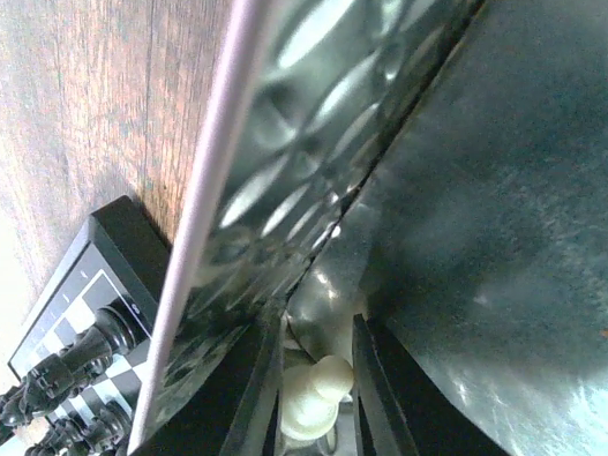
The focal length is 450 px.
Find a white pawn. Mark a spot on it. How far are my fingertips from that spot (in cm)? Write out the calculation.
Where the fingertips would meet: at (317, 346), depth ≈ 9.5 cm
White pawn: at (314, 390), depth ≈ 9.0 cm
Ahead = object depth - fingertip depth = 9.0 - 9.5 = -0.5 cm
Right of the fingertips ≈ -0.1 cm
Down from the fingertips ≈ 0.7 cm
Distance = √(ahead² + right² + down²) = √((-0.5)² + (-0.1)² + 0.7²) = 0.9 cm
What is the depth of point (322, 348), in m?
0.111
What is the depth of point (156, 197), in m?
0.135
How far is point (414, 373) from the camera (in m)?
0.068
